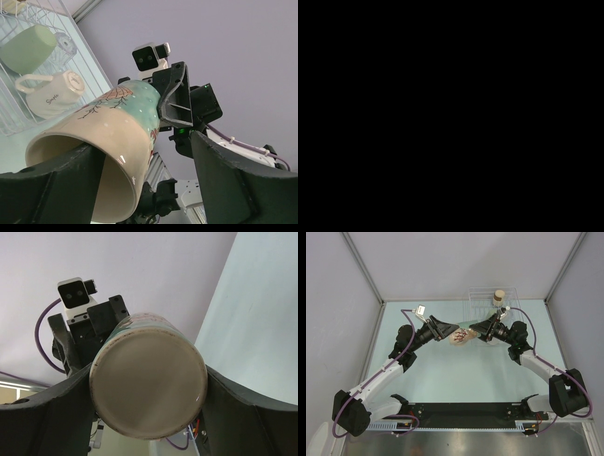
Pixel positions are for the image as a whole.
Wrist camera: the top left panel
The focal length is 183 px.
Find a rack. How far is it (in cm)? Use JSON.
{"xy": [11, 116], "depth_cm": 37.9}
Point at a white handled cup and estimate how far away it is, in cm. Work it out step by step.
Pixel: (48, 93)
Edges: (27, 104), (74, 72)
Size in the image = sqrt((74 - 27)^2 + (104 - 72)^2) = 57 px
True size: about 12.6 cm
Distance = focal length * true size / size in the image = 183 * 12.6 / 57 = 40.5 cm
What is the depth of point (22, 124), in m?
0.39
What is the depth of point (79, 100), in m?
0.58
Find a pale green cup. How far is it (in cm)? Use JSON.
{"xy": [27, 46], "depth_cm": 37.7}
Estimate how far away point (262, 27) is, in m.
0.64
